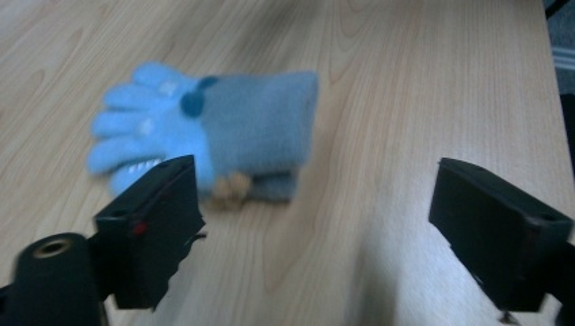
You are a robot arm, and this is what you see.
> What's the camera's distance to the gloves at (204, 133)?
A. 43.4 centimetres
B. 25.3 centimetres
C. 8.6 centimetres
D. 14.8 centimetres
D. 14.8 centimetres
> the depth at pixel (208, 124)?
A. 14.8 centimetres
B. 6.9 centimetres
A. 14.8 centimetres
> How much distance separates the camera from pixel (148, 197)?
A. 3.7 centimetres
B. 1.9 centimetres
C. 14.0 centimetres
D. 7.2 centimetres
D. 7.2 centimetres
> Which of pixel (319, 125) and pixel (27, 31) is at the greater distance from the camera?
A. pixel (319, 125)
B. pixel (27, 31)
B. pixel (27, 31)
